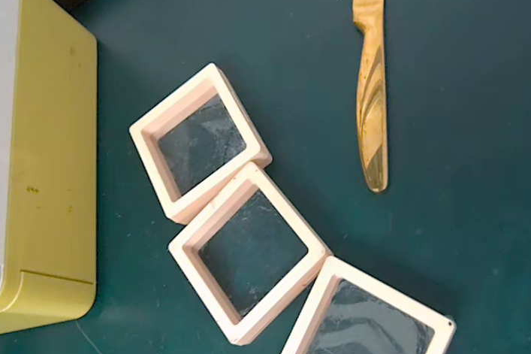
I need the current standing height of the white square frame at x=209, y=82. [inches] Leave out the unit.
0.8
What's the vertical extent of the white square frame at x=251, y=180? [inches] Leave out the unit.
0.8
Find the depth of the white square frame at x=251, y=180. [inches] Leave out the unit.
11.7
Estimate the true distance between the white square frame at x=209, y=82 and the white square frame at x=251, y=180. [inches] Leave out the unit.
2.9
